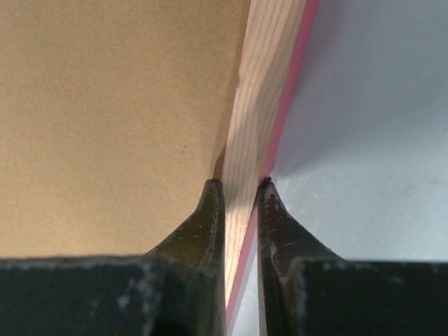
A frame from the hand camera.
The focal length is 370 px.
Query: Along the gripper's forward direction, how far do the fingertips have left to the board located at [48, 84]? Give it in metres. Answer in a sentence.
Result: The approach-axis offset between the TCP and the board located at [48, 84] is 0.042 m.
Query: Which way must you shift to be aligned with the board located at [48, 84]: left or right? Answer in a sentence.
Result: To line up with the board located at [48, 84], the gripper must shift left.
